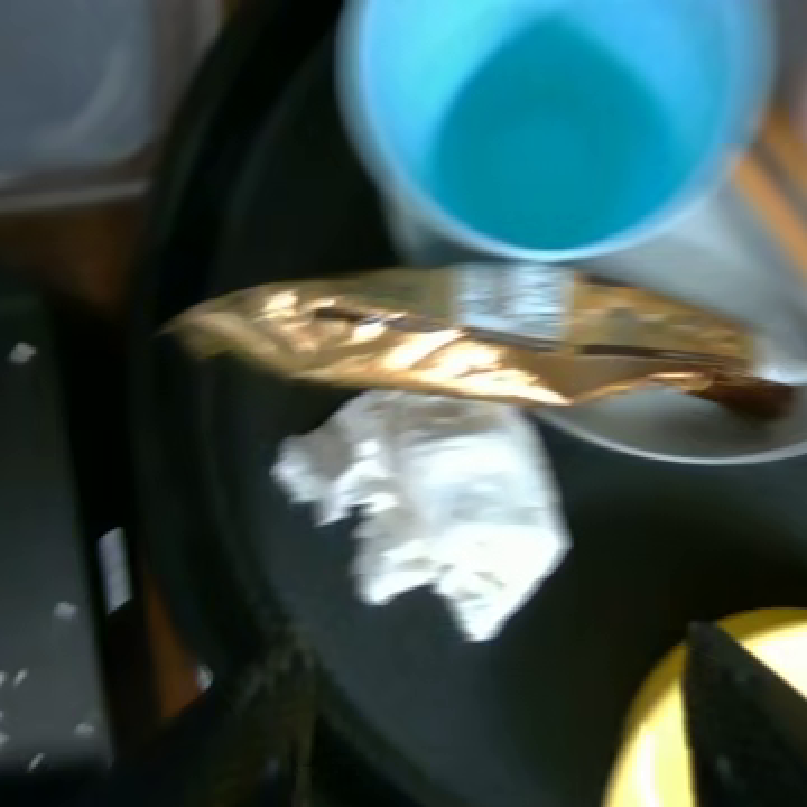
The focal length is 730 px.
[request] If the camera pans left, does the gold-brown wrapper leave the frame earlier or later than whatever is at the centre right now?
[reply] Earlier.
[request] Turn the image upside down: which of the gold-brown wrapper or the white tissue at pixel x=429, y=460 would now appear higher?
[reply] The white tissue.
